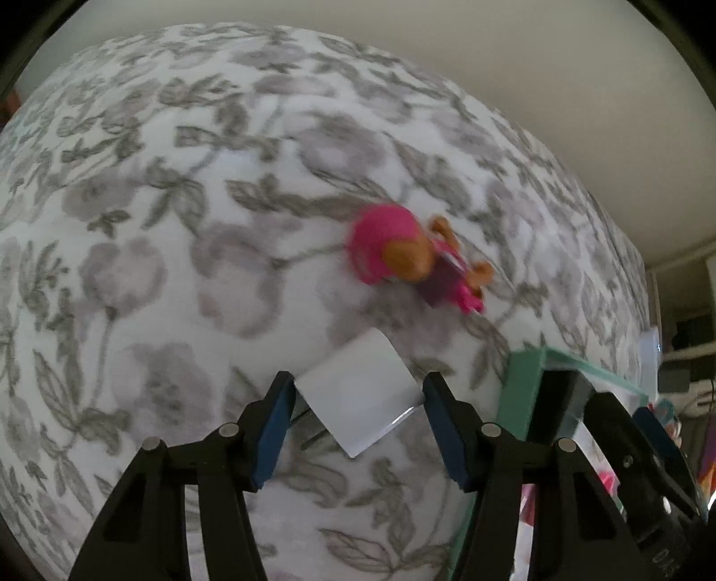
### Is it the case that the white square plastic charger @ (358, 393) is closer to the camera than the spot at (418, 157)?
yes

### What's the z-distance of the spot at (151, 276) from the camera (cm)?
11.4

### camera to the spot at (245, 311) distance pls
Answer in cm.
12.4

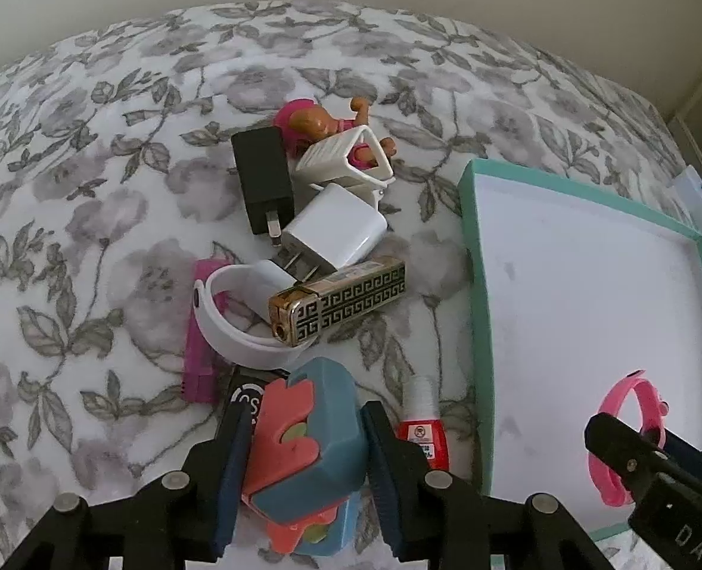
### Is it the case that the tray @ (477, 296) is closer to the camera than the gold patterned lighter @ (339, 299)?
no

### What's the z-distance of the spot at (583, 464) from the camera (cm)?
17.5

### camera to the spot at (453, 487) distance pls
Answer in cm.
7.1

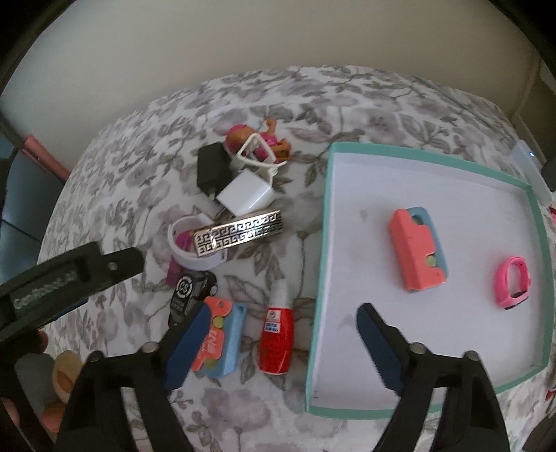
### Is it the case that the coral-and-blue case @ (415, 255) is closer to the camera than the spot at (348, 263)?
yes

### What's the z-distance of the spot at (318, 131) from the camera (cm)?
23.2

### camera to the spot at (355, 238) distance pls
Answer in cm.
17.7

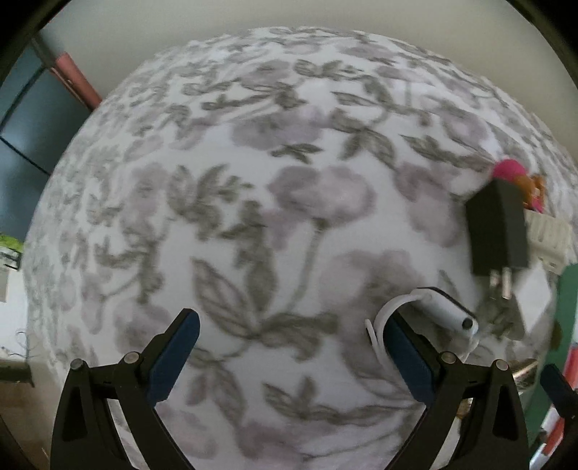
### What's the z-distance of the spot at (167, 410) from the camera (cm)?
10.9

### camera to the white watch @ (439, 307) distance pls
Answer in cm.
9.0

